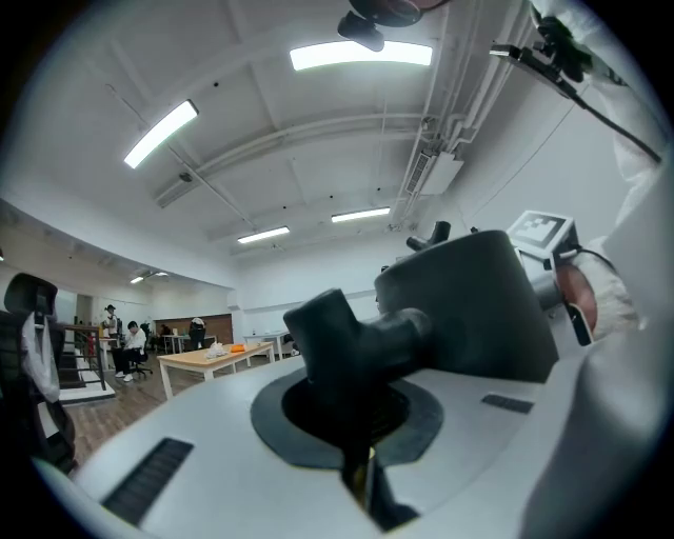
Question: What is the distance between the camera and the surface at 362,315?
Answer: It's about 4.08 m away.

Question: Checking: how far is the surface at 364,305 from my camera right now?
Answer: That's 4.14 m.

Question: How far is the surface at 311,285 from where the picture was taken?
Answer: Depth: 4.38 m.

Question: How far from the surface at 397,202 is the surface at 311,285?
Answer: They're about 3.08 m apart.

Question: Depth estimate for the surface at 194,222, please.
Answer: Roughly 3.05 m from the viewpoint.

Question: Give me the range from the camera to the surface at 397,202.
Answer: Around 3.34 m.

